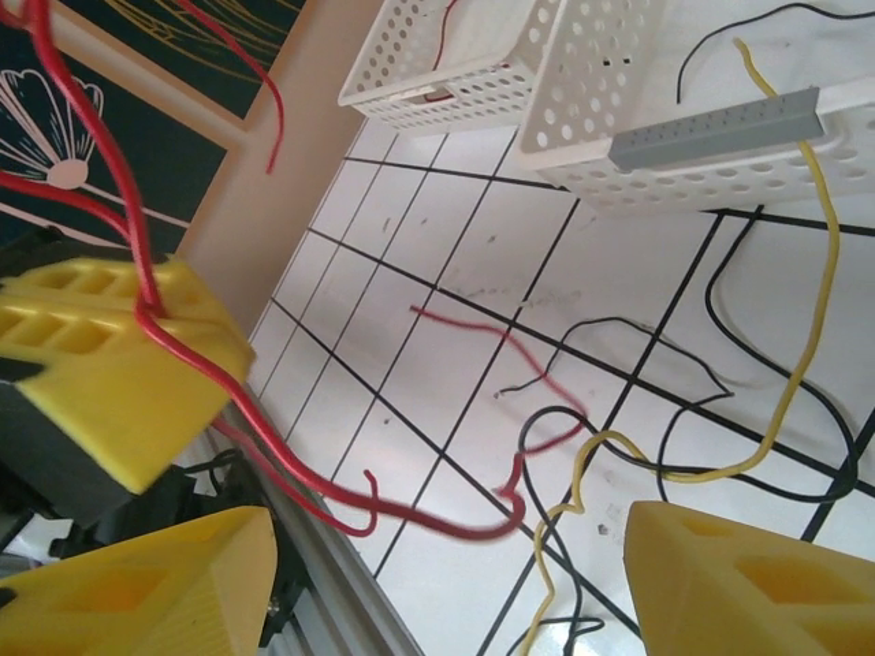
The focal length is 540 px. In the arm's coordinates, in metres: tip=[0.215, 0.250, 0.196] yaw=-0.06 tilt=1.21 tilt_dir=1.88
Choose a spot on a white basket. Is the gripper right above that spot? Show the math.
White basket: pixel (615, 51)
Spot straight below the gripper: (791, 618)
Error right in the image ≈ 0.022 m (measured in the arm's xy plane; from this camera angle, the point appears left of the landing spot)
Error up in the image ≈ 0.313 m
Image right, in the arm's axes = (cos(yaw), sin(yaw)) = (cos(-0.06), sin(-0.06)) = (0.998, -0.060)
Image up, in the arm's axes = (-sin(yaw), cos(yaw)) = (0.060, 0.998)
Move = error right × image right + error up × image up = 0.022 × (0.998, -0.060) + 0.313 × (0.060, 0.998) = (0.041, 0.311) m
Target = tip + move = (0.215, 0.250) + (0.041, 0.311) = (0.256, 0.561) m
Distance to move = √(0.041² + 0.311²) = 0.314 m
Lined up (within 0.02 m)? 0.314 ≥ 0.02, so no
